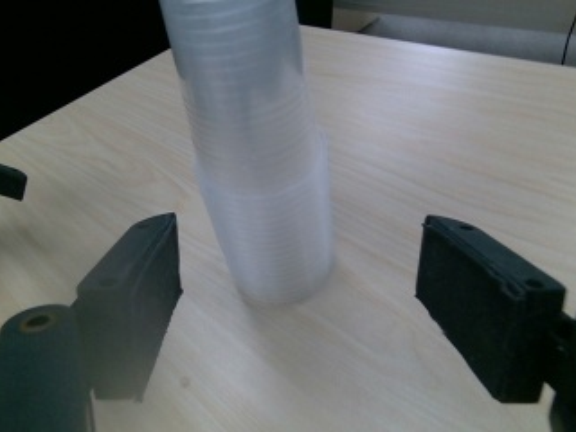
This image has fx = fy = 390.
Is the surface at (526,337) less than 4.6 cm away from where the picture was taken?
no
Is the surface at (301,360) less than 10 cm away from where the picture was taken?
no
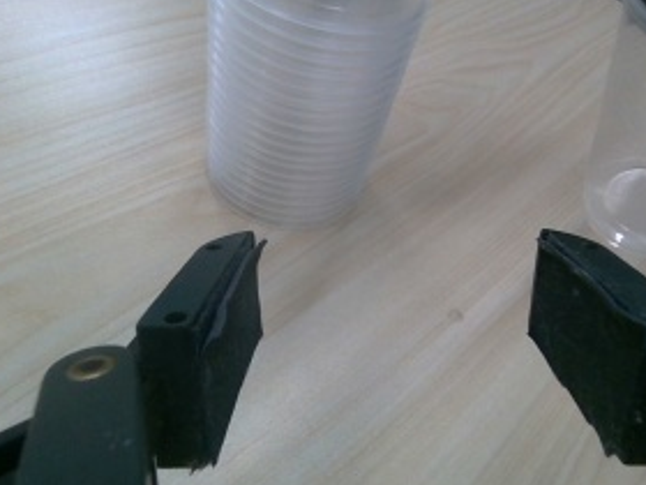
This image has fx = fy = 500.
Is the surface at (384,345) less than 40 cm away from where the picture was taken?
yes
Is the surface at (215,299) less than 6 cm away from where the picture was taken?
no
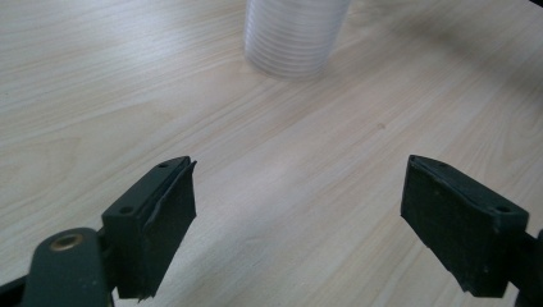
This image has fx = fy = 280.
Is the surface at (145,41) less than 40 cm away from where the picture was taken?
yes
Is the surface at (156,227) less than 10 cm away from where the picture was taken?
yes
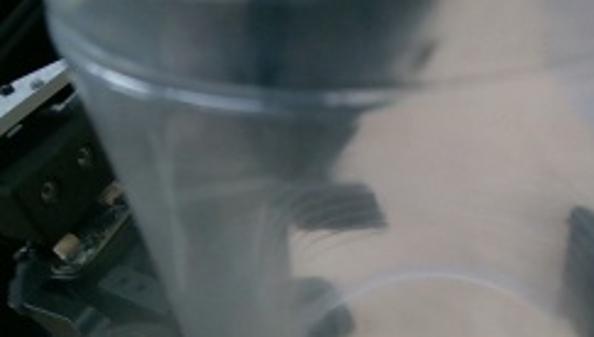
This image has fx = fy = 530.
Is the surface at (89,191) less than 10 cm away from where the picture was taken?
no
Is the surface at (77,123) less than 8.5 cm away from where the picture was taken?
no
